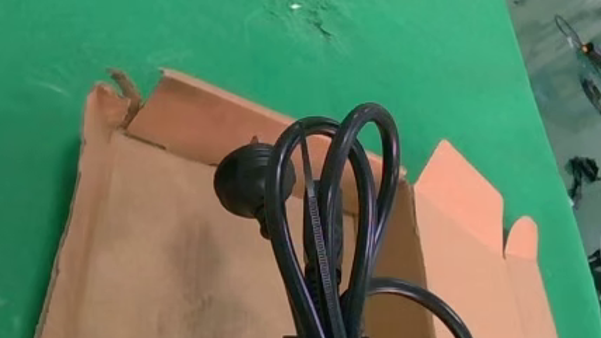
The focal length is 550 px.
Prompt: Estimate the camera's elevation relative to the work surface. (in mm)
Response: 261

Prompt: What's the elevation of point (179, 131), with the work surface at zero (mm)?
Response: 21

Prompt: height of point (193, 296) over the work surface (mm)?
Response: 0

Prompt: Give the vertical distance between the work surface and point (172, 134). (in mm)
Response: 17

